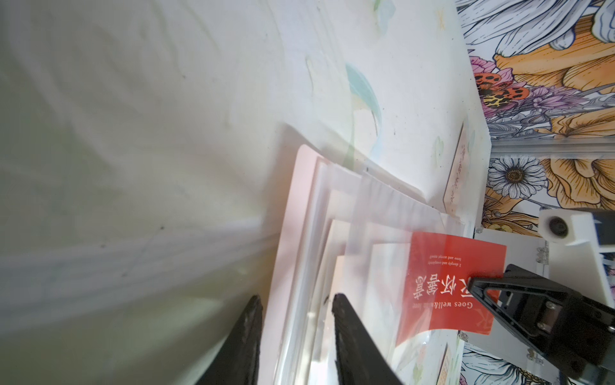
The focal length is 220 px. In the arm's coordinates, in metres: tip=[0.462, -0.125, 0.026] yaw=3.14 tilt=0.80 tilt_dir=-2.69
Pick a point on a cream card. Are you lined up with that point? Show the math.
Cream card: pixel (457, 173)
Spot straight below the gripper: (286, 296)
Error right in the image ≈ 0.375 m
Error up in the image ≈ 0.030 m
Image right, in the arm's axes = (cos(yaw), sin(yaw)) = (cos(3.14), sin(3.14)) = (-1.000, 0.002)
Image up, in the arm's axes = (-sin(yaw), cos(yaw)) = (-0.002, -1.000)
Move = error right × image right + error up × image up = 0.375 × (-1.000, 0.002) + 0.030 × (-0.002, -1.000) = (-0.375, -0.029) m
Target = tip + move = (0.462, -0.125) + (-0.375, -0.029) = (0.087, -0.154) m
Distance to move = √((-0.375)² + (-0.029)²) = 0.376 m
Lined up (within 0.02 m)? 0.376 ≥ 0.02, so no
